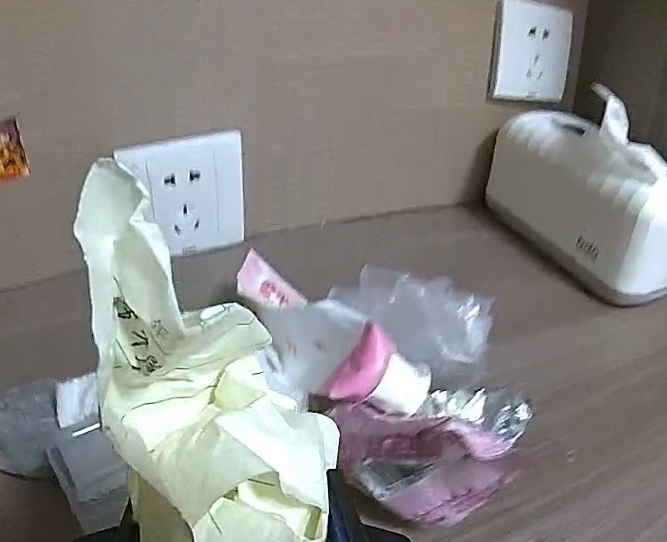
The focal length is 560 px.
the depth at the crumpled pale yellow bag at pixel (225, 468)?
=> 0.086 meters
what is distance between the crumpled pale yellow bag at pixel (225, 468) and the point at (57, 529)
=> 0.165 meters
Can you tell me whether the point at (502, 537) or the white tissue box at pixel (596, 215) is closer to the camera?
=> the point at (502, 537)
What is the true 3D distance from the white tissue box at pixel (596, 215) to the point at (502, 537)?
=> 0.243 meters
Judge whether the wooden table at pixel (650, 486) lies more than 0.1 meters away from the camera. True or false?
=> true
